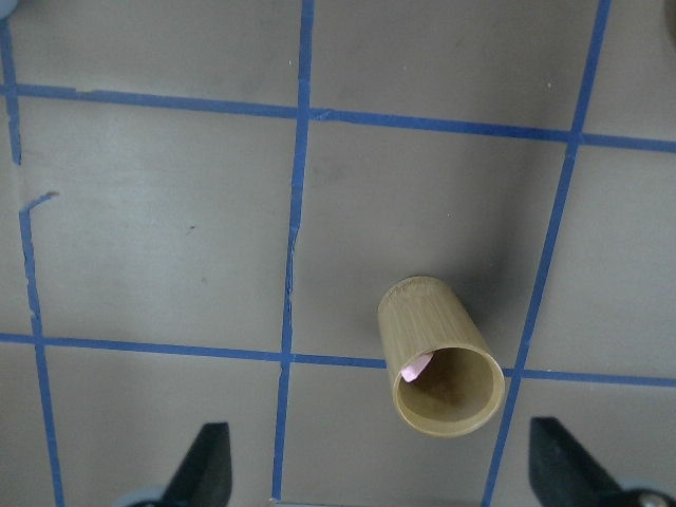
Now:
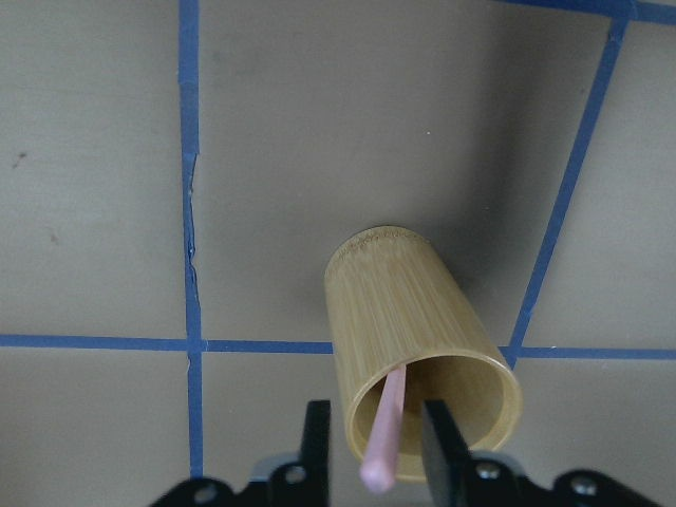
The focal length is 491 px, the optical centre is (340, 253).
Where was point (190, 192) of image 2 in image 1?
[292, 251]
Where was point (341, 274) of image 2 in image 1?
[390, 306]
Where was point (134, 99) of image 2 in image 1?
[264, 194]
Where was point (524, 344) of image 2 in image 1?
[526, 367]
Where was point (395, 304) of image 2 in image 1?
[424, 322]
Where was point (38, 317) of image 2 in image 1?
[185, 333]
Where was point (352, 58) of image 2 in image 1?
[398, 169]
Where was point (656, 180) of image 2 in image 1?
[613, 246]
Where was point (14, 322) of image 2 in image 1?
[169, 336]
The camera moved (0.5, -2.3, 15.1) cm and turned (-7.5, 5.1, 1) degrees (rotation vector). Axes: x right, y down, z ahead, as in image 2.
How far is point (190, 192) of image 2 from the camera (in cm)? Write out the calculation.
Match in image 1: (292, 251)
Lens distortion: small
Corrected for the turn = (292, 251) rotated by (7.5, -5.1, -1) degrees = (246, 187)
Disparity in x = 246 - 190 = 56 px
Pixels from centre = 246 - 340 = -94 px
Depth = (focal length · move right - pixels from centre · move ahead) / disparity = (491 · 0.5 - (-94) · 15.1) / 56 = (245.5 - (-1419.4)) / 56 = 1664.9 / 56 = 29.7 cm
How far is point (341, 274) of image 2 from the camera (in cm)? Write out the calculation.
Match in image 1: (390, 306)
Lens distortion: small
Corrected for the turn = (390, 306) rotated by (7.5, -5.1, -1) degrees = (346, 241)
Disparity in y = 241 - 274 = -33 px
Pixels from centre = 241 - 253 = -12 px
Depth = (focal length · move down - pixels from centre · move ahead) / disparity = (491 · (-2.3) - (-12) · 15.1) / (-33) = (-1129.3 - (-181.2)) / (-33) = -948.1 / (-33) = 28.7 cm
